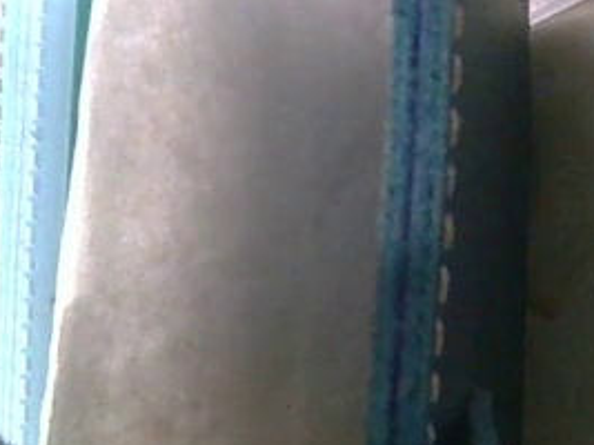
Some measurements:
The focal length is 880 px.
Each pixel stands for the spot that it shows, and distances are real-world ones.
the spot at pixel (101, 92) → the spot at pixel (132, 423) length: 2.7 cm.
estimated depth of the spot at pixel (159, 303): 7.6 cm.
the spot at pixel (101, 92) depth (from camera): 7.6 cm.
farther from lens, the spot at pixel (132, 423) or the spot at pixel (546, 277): The spot at pixel (546, 277).
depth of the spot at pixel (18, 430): 8.3 cm.
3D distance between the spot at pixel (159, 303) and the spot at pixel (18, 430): 2.0 cm.
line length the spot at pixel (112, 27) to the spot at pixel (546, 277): 6.3 cm.
